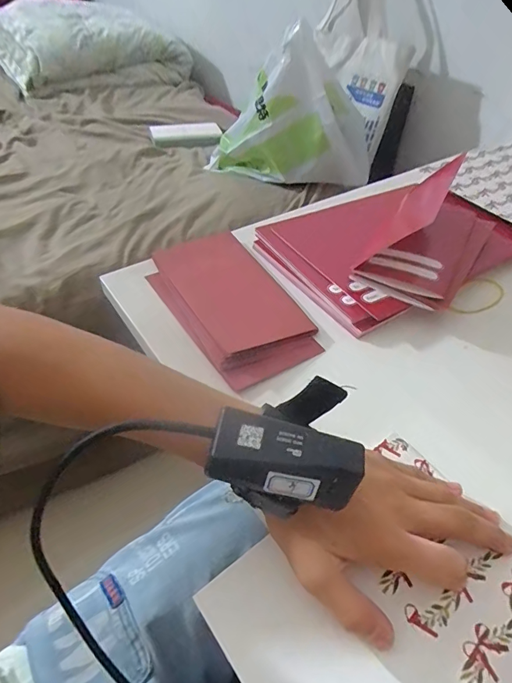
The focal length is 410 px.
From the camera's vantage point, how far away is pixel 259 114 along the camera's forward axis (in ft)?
2.455

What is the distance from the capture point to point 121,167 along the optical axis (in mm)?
870

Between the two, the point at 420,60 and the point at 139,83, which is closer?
the point at 420,60

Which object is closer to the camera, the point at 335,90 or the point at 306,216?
the point at 306,216

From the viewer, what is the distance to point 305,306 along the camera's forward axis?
0.397 metres

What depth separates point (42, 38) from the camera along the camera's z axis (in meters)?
1.079

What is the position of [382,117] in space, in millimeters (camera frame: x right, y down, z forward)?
(245, -434, 789)

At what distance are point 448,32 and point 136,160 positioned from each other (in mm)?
664

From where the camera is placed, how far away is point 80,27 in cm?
114.7

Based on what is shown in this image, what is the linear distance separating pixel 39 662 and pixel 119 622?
2.38 inches

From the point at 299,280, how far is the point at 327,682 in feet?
1.032

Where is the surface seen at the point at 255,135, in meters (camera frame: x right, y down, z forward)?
(-0.002, -0.381, 0.757)

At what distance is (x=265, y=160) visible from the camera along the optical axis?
2.670 feet

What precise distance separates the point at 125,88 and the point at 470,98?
0.925 metres

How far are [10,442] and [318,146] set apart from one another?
2.260ft

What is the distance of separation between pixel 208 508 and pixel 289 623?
160 mm

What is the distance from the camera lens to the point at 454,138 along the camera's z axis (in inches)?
30.93

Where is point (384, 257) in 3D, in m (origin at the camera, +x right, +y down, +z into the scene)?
(0.120, -0.078, 0.380)

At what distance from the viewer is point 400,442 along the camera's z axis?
290mm

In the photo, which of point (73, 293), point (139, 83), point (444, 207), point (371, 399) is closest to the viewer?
point (371, 399)

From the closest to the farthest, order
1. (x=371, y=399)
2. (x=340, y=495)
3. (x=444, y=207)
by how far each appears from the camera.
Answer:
(x=340, y=495) < (x=371, y=399) < (x=444, y=207)

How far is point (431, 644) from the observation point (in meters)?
0.212

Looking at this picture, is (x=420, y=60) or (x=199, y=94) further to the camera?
(x=199, y=94)
